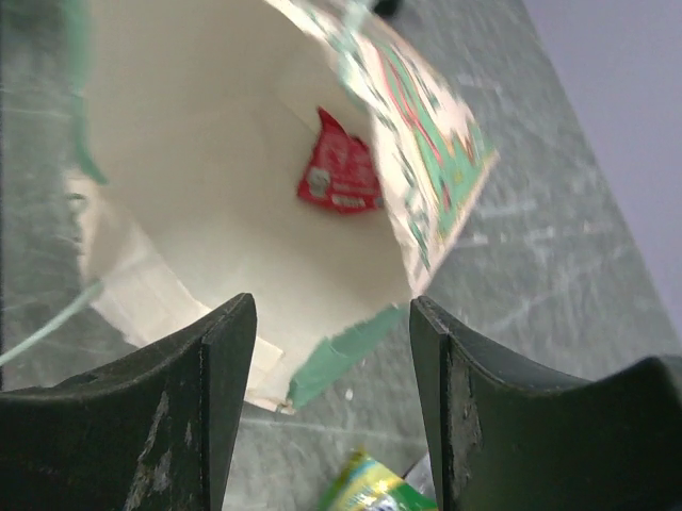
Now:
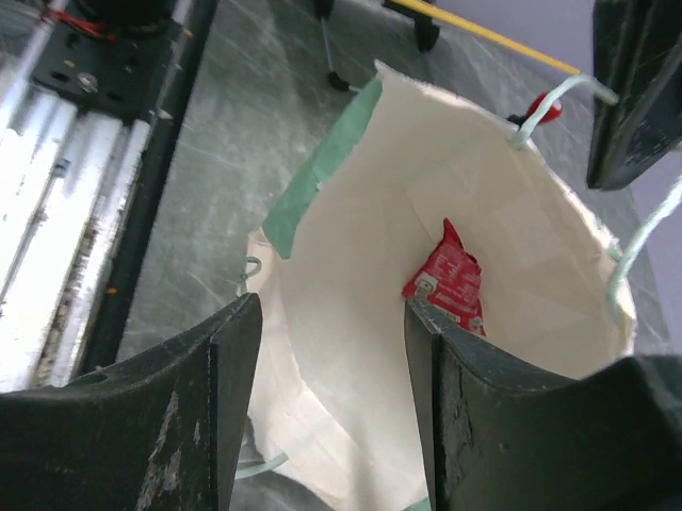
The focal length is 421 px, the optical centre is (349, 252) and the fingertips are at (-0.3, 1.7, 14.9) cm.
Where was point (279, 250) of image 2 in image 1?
[95, 179]
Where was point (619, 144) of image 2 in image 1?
out of view
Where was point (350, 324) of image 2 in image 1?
[243, 236]
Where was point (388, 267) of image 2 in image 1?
[274, 173]
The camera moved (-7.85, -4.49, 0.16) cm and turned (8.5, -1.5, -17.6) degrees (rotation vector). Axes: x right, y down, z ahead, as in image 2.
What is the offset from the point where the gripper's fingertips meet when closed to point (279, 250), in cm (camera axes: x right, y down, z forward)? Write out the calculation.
Same point in image 1: (95, 179)
Lens distortion: small
Without the rotation = (95, 179) rotated by (-8.5, 1.5, 17.6) degrees = (139, 173)
Disparity in x = 139 - 279 = -140 px
Pixels from centre = 139 - 349 = -210 px
Depth = (focal length * move right - pixels from centre * move ahead) / disparity = (421 * (-7.85) - (-210) * 0.16) / (-140) = (-3304.85 - (-33.6)) / (-140) = -3271.25 / (-140) = 23.4 cm
Right of the camera = (x - centre x) * depth / focal length = (279 - 349) * 23.4 / 421 = -3.9 cm
Down from the camera = (y - centre y) * depth / focal length = (250 - 252) * 23.4 / 421 = -0.1 cm
From the fingertips = (right, down, depth) - fingertips = (-3.9, -0.1, 23.4) - (-0.3, 1.7, 14.9) = (-3.6, -1.8, 8.5) cm
Between the fingers? no
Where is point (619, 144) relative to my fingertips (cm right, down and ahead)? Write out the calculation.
Same point in image 1: out of view, so can't triangulate
Estimated depth ~ 17.4 cm
Right of the camera ~ 11.4 cm
Down from the camera ~ -4.5 cm
From the fingertips = (right, down, depth) - fingertips = (11.4, -4.5, 17.4) - (-0.3, 1.7, 14.9) = (11.7, -6.2, 2.5) cm
Between the fingers? no
